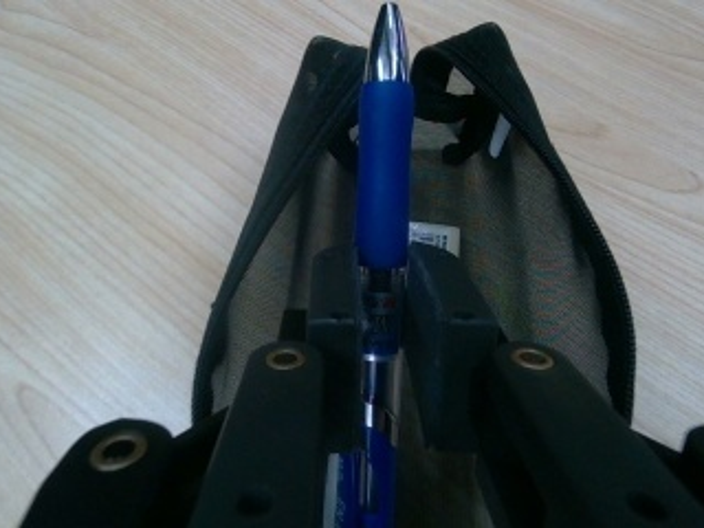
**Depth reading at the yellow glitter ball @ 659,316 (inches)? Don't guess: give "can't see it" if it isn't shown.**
can't see it

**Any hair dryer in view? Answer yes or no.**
no

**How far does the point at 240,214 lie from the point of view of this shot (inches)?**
7.7 inches

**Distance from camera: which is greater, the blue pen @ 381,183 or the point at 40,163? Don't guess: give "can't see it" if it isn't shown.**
the point at 40,163

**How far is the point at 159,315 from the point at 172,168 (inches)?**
2.6 inches

